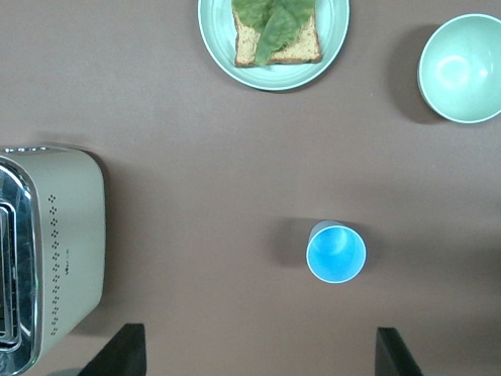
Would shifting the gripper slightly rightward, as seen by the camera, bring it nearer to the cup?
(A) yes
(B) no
A
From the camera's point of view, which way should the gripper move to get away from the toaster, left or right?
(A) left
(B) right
B
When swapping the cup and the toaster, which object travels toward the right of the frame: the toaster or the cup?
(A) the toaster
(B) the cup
A
